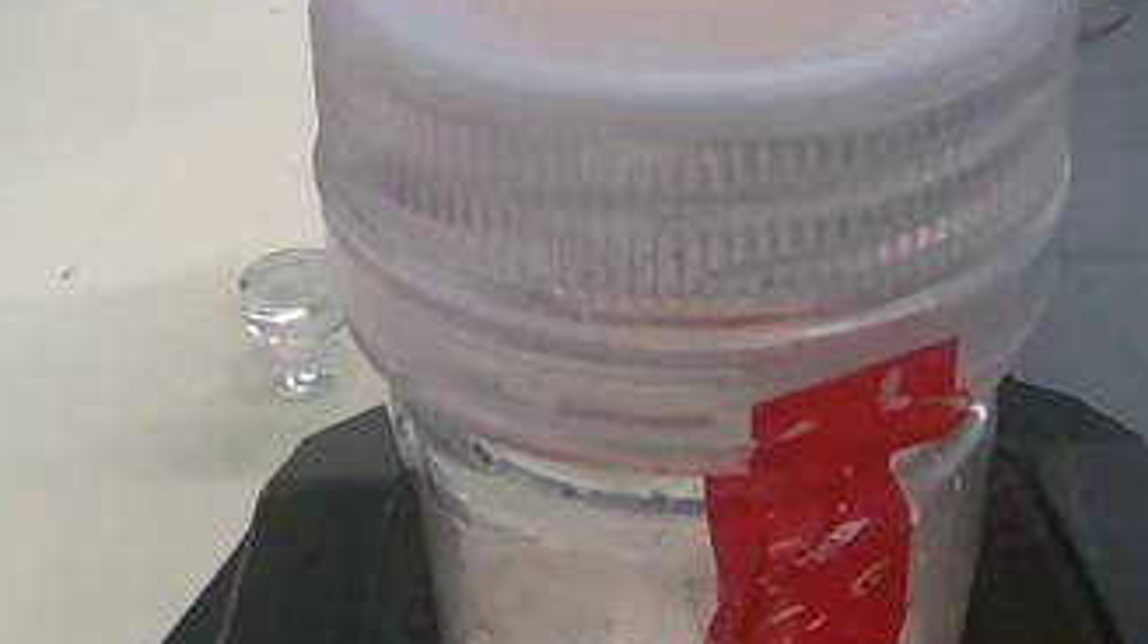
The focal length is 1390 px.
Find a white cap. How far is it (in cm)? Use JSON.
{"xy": [694, 134], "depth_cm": 5.6}
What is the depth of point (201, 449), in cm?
34.0
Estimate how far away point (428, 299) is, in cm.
6.4
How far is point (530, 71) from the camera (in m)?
0.058
